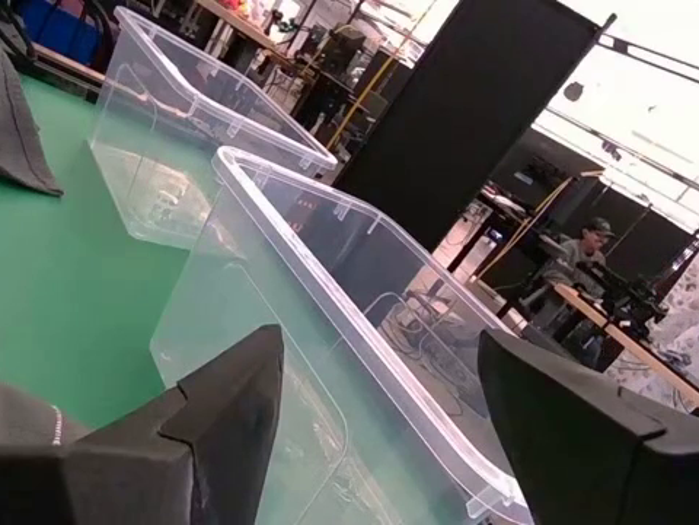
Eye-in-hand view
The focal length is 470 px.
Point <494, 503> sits 6.3 inches from the camera.
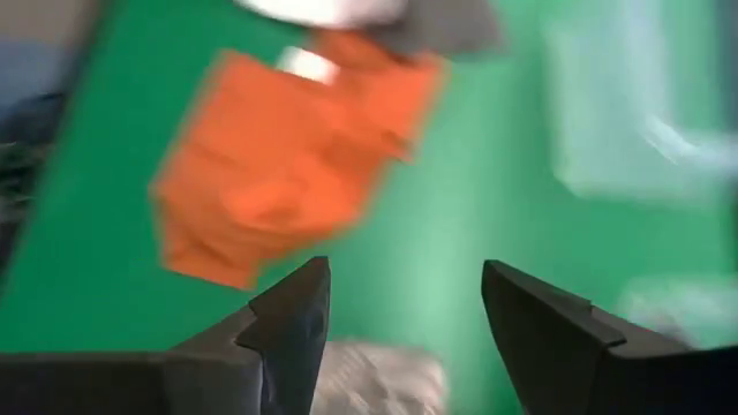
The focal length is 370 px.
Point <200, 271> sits 14.3 inches from the camera.
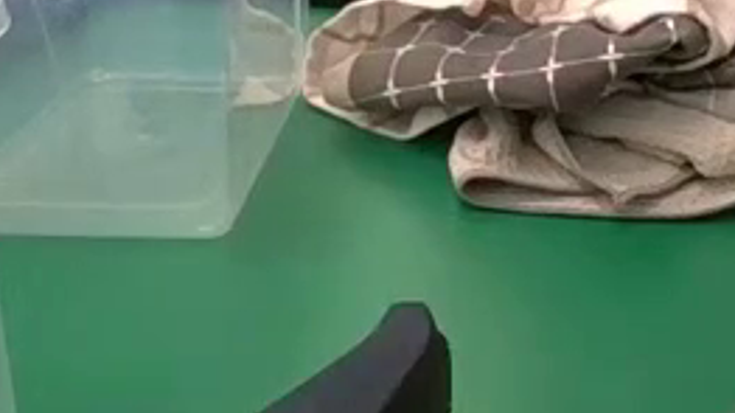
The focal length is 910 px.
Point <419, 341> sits 3.7 inches from the camera.
